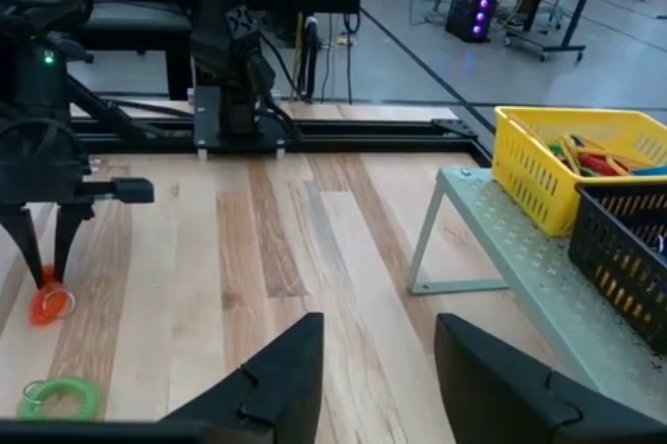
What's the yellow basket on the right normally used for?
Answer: Holding or storing small items
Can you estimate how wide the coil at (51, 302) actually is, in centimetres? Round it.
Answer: 3
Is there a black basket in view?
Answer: Yes, there's a black basket at the right edge.
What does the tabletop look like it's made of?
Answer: It looks like it's made of wood.
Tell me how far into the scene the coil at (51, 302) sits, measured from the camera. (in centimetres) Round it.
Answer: 40
